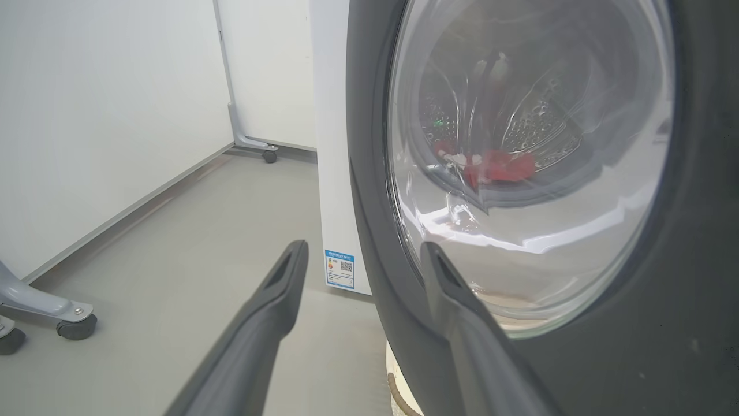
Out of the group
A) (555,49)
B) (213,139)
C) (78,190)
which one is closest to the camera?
(555,49)

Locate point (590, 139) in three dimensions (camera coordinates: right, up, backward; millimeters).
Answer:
(305, 87, -376)

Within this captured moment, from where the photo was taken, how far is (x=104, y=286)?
619mm

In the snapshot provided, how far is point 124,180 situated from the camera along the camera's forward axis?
751mm

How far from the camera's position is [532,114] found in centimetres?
40.2

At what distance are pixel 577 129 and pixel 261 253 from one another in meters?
0.715

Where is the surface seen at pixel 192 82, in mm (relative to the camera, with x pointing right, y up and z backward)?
(-591, 402, -918)

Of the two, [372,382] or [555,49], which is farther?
[372,382]

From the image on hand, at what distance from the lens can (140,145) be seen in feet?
2.554

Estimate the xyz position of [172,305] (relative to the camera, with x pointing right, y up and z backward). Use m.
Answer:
(-0.425, -0.224, -0.594)

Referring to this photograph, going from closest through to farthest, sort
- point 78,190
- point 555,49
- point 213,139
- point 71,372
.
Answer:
point 555,49, point 71,372, point 78,190, point 213,139

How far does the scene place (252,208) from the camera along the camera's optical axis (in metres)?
0.898

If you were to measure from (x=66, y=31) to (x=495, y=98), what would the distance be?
878 millimetres

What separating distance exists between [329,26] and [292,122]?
2.702 feet

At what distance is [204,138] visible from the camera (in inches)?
40.29

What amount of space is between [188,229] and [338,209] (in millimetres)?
561

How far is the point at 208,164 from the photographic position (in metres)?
1.120

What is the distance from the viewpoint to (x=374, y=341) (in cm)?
55.5

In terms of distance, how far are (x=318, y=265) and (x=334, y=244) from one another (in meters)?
0.186

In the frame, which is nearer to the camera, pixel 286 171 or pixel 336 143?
pixel 336 143

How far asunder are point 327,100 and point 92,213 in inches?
28.42

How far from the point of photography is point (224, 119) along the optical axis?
1110mm

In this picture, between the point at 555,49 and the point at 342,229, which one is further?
the point at 342,229
